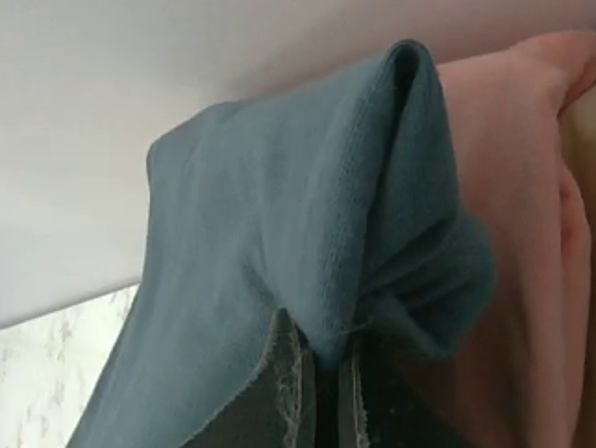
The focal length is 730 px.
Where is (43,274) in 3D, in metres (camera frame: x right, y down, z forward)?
(-0.240, 0.048, 0.701)

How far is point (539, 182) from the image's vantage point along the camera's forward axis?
0.559ft

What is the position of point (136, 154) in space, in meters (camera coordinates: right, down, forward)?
(-0.088, -0.038, 0.401)

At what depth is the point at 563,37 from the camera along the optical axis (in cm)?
23.1

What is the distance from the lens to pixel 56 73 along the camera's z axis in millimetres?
321

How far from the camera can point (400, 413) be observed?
9.0 cm

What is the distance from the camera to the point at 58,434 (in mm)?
765

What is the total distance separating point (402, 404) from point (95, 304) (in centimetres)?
71.6

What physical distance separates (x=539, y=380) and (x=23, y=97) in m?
0.28

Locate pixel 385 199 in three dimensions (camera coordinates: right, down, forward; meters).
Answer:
(0.015, -0.004, 0.125)

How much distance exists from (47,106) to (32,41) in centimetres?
6.2

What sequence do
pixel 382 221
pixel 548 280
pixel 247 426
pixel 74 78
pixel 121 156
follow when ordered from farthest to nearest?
1. pixel 121 156
2. pixel 74 78
3. pixel 548 280
4. pixel 382 221
5. pixel 247 426

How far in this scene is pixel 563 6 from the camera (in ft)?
0.78

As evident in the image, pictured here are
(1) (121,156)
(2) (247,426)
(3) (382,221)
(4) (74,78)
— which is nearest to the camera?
(2) (247,426)

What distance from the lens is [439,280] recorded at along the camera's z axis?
13.4 centimetres

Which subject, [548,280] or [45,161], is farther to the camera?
[45,161]

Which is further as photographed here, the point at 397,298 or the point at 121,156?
the point at 121,156

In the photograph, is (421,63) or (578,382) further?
(578,382)

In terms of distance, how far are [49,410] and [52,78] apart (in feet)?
1.87

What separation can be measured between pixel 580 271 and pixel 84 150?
11.88 inches

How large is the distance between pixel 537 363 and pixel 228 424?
3.68 inches

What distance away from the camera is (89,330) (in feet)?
2.50

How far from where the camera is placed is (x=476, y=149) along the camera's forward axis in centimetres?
18.1
